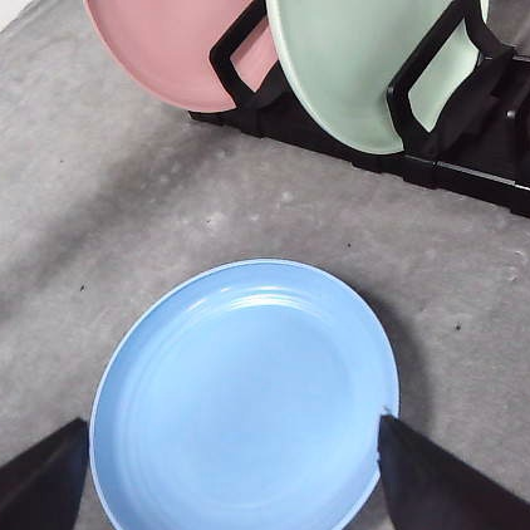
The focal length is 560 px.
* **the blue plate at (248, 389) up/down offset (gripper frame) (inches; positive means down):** +4
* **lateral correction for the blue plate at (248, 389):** right
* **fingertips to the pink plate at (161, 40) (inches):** 17
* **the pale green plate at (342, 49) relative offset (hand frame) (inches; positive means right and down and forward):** +3, -4, +12
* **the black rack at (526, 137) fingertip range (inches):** 12
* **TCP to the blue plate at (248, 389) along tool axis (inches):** 8
